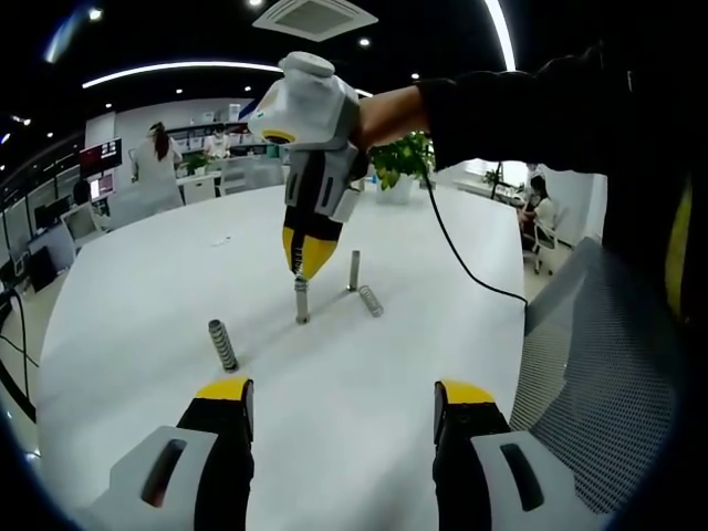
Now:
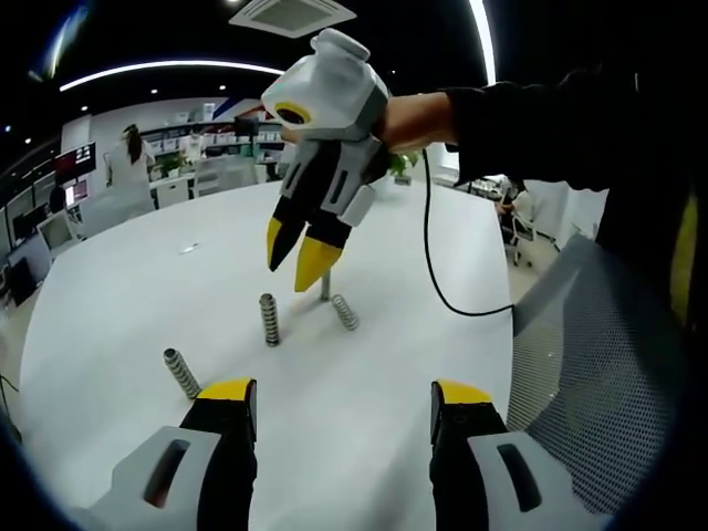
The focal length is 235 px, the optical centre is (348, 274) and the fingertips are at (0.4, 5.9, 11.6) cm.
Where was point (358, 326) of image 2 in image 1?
[382, 313]
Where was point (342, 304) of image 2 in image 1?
[368, 294]
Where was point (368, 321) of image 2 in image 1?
[392, 309]
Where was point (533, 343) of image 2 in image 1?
[543, 341]
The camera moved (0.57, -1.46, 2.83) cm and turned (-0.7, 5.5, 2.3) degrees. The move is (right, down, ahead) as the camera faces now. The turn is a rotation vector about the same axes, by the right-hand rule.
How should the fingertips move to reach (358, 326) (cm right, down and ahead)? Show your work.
In image 1: (382, 313)
Lens distortion: small
Corrected for the turn = (382, 313) rotated by (0.7, -5.5, -2.3) degrees = (361, 309)
Parallax in y = 309 - 326 = -17 px
Pixels from centre = 309 - 274 = 35 px
Depth = (focal length * move down - pixels from centre * move ahead) / parallax = (235 * (-1.46) - 35 * 2.83) / (-17) = (-343.1 - 99.05) / (-17) = -442.15 / (-17) = 26.0 cm
Right of the camera = (x - centre x) * depth / focal length = (358 - 348) * 26.0 / 235 = 1.1 cm
Down from the camera = (y - centre y) * depth / focal length = (326 - 274) * 26.0 / 235 = 5.8 cm
Offset = (right, down, depth) - fingertips = (1.1, 5.8, 26.0) - (0.4, 5.9, 11.6) = (0.7, -0.1, 14.4) cm
Between the fingers? no
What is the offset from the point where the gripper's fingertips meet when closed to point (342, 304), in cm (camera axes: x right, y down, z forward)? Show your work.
In image 1: (368, 294)
Lens distortion: too large to triangulate
Depth ~ 27.8 cm
Right of the camera = (x - centre x) * depth / focal length = (342 - 348) * 27.8 / 235 = -0.7 cm
Down from the camera = (y - centre y) * depth / focal length = (304 - 274) * 27.8 / 235 = 3.5 cm
Offset = (right, down, depth) - fingertips = (-0.7, 3.5, 27.8) - (0.4, 5.9, 11.6) = (-1.1, -2.4, 16.2) cm
Between the fingers? no
